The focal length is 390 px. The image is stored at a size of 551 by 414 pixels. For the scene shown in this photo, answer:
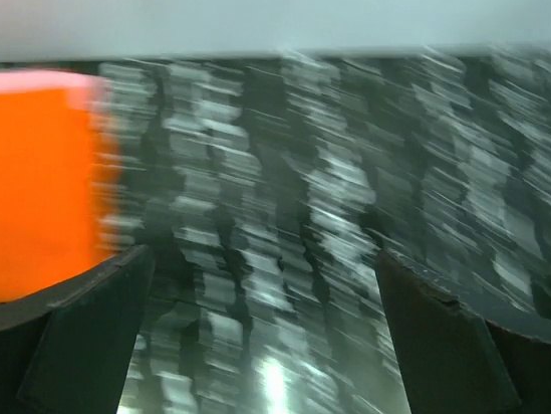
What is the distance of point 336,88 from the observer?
0.533 meters

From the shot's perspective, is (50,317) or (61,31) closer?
(50,317)

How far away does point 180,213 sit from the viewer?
43.6cm

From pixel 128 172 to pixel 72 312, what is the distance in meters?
0.374

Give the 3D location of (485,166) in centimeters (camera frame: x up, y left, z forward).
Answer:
(5.6, -29.0, 54.3)

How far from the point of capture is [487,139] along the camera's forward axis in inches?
22.04

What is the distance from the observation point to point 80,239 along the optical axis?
390 millimetres

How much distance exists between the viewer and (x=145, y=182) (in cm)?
43.9

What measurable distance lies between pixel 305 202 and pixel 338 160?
75 mm

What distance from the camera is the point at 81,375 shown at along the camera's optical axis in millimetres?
95

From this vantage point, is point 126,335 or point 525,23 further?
point 525,23

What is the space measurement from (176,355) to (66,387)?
0.325m

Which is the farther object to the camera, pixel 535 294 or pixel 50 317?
pixel 535 294

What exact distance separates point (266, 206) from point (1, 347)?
396 millimetres

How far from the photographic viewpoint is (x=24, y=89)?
0.395 meters

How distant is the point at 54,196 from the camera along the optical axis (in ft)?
1.276

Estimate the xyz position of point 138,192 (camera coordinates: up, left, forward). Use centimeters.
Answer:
(1.6, 15.4, 43.4)

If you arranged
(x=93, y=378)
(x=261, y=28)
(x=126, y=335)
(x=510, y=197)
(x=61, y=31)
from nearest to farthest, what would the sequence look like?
(x=93, y=378)
(x=126, y=335)
(x=61, y=31)
(x=261, y=28)
(x=510, y=197)

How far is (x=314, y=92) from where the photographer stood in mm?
524

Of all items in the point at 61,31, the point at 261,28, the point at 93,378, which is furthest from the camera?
the point at 261,28

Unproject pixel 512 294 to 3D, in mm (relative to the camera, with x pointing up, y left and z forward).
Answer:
(-110, -296, 489)

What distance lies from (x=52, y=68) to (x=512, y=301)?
0.629m

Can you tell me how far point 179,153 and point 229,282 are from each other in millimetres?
162
